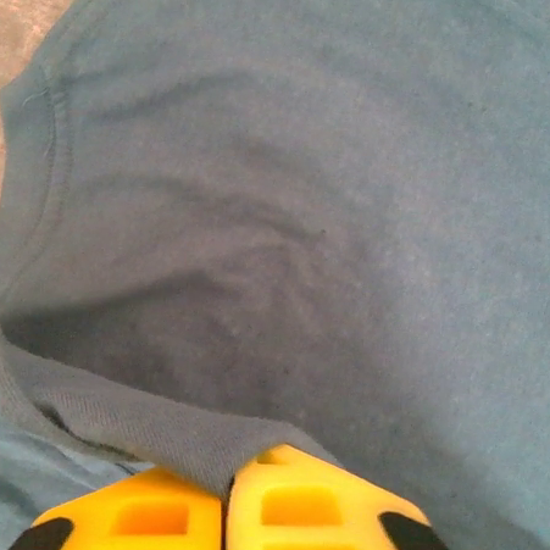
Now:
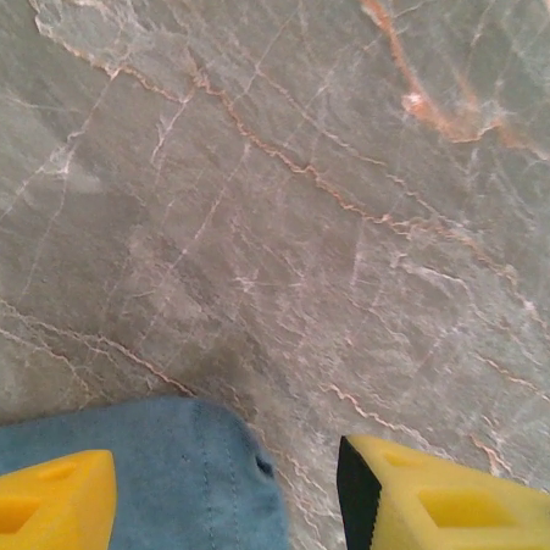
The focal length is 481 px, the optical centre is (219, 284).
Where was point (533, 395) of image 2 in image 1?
out of view
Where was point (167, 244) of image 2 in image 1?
out of view
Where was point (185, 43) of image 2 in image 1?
out of view
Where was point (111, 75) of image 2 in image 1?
out of view
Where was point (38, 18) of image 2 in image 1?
out of view
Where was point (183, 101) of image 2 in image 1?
out of view
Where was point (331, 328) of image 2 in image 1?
out of view
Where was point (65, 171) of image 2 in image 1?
out of view
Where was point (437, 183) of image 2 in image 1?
out of view
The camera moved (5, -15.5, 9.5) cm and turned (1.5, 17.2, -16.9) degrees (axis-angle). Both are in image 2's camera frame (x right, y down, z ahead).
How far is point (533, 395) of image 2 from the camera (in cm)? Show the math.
Match in image 1: out of view, so can't triangulate
Estimated depth ≈ 15.0 cm
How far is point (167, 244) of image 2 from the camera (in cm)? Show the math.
Match in image 1: out of view, so can't triangulate
Estimated depth ≈ 11.1 cm
